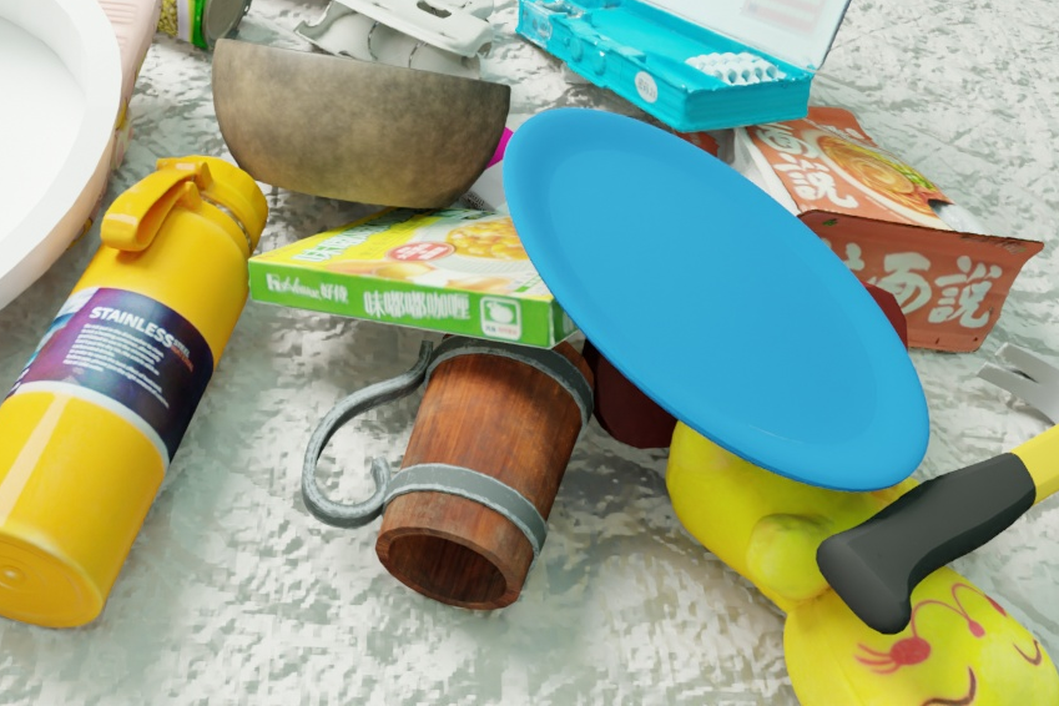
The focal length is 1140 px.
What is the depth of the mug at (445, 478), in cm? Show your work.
Endpoints: (303, 458), (571, 458)
Real size ≈ 12.3 cm
Size in pixels = 571 - 303 = 268 px
Depth = focal length · real size / size in pixels = 1140 · 12.3 / 268 = 52.3 cm
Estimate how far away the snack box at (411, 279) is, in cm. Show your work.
Endpoints: (248, 276), (576, 326)
Real size ≈ 16.4 cm
Size in pixels = √((576 - 248)² + (326 - 276)²) = 332 px
Depth = focal length · real size / size in pixels = 1140 · 16.4 / 332 = 56.3 cm
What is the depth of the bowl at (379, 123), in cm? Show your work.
Endpoints: (214, 107), (494, 154)
Real size ≈ 15.6 cm
Size in pixels = √((494 - 214)² + (154 - 107)²) = 284 px
Depth = focal length · real size / size in pixels = 1140 · 15.6 / 284 = 62.6 cm
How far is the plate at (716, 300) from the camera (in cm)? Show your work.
Endpoints: (514, 133), (920, 464)
Real size ≈ 23.4 cm
Size in pixels = √((920 - 514)² + (464 - 133)²) = 524 px
Depth = focal length · real size / size in pixels = 1140 · 23.4 / 524 = 50.9 cm
